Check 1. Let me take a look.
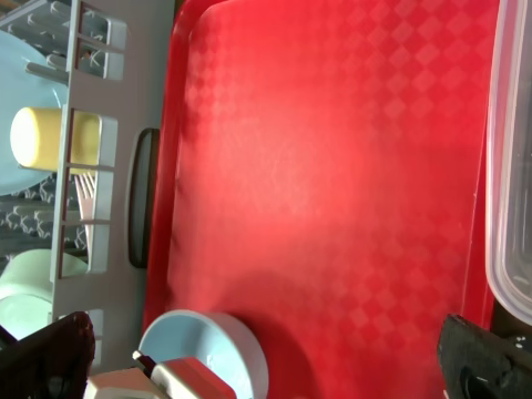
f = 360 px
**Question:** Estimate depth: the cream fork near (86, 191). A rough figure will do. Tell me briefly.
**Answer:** Estimated at 35 cm.

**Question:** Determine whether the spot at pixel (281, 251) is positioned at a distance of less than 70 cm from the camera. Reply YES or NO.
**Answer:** YES.

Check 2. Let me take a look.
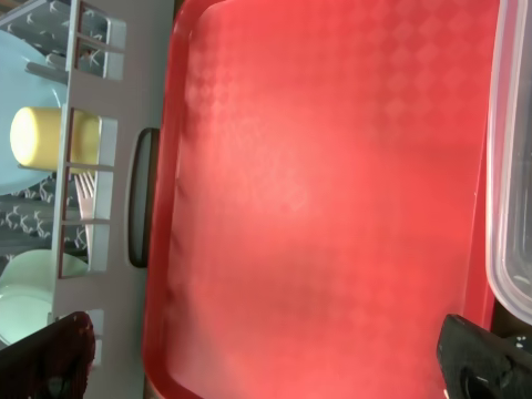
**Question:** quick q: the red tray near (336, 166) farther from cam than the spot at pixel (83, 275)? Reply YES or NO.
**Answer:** NO.

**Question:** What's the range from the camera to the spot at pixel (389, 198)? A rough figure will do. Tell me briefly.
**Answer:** I'd say 25 cm.

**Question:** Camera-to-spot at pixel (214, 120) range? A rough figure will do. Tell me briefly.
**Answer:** It's roughly 34 cm from the lens.

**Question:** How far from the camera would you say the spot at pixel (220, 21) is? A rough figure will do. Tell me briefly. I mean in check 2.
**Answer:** Depth: 34 cm.

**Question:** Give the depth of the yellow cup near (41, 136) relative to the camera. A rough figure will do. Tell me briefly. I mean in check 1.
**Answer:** Approximately 32 cm.

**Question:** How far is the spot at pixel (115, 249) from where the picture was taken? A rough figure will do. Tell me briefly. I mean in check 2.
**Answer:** Estimated at 35 cm.

